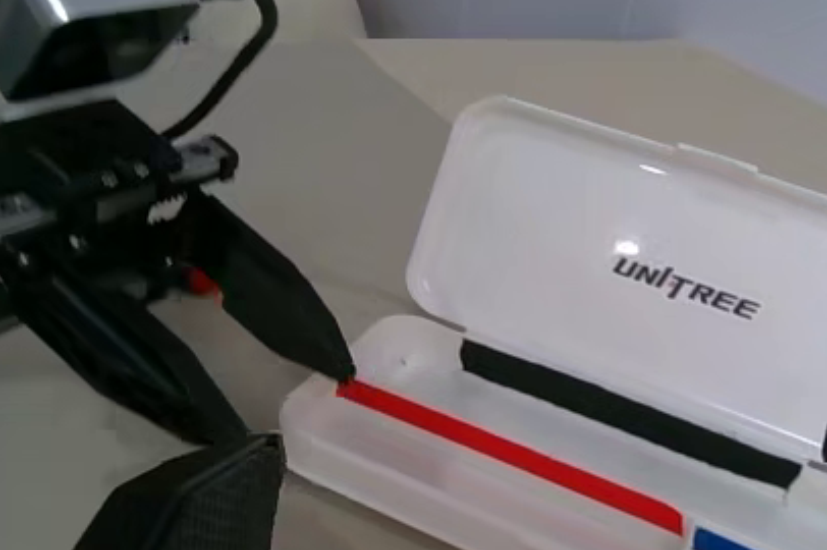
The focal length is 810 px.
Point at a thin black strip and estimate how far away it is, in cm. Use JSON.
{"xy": [559, 388], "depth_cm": 32.0}
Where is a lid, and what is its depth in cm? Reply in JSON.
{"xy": [758, 306], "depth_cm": 30.2}
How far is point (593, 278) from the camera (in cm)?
31.3
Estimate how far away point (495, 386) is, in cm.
33.1
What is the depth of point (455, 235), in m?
0.321
